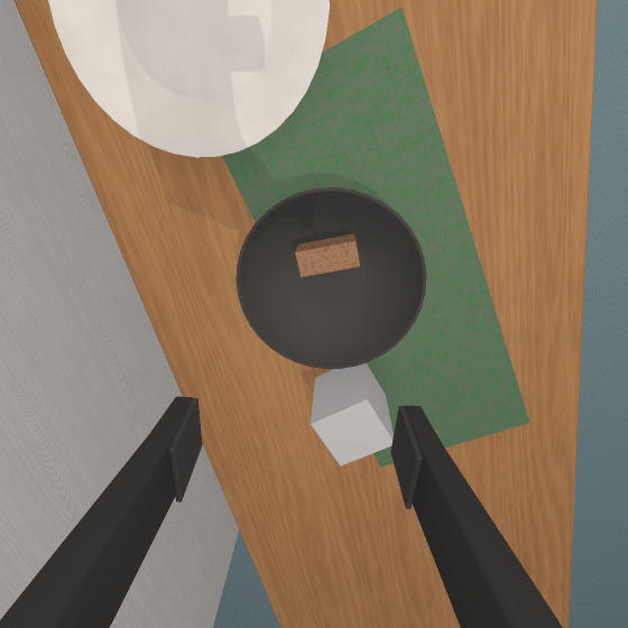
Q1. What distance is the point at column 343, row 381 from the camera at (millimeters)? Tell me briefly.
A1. The camera is separated from the point at column 343, row 381 by 438 millimeters.

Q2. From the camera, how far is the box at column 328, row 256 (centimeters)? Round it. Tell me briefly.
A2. The box at column 328, row 256 lies at roughly 37 centimeters from the camera.

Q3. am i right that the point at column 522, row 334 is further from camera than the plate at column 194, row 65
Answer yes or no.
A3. Yes

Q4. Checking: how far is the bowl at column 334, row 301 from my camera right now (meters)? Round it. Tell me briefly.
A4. The distance between the lens and the bowl at column 334, row 301 is 0.44 meters.

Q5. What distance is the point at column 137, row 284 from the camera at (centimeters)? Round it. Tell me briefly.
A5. The point at column 137, row 284 appears at a camera distance of 45 centimeters.

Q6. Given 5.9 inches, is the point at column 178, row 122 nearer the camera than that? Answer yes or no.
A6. No

